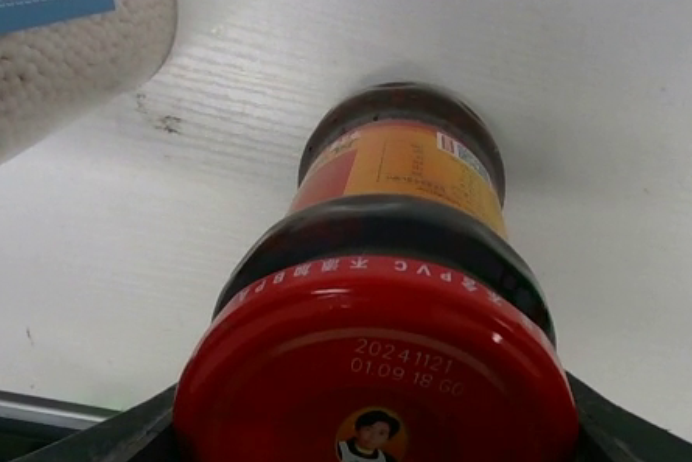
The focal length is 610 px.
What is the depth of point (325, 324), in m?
0.087
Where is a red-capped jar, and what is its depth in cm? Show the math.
Pixel: (377, 423)
Opposite edges: (175, 400), (538, 288)
Apparent span = √((538 - 175)² + (400 - 288)²) = 380 px
True span ≈ 6.3 cm
Depth = focal length · true span / apparent span = 610 · 6.3 / 380 = 10.1 cm
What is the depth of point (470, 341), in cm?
8.8
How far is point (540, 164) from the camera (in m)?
0.208
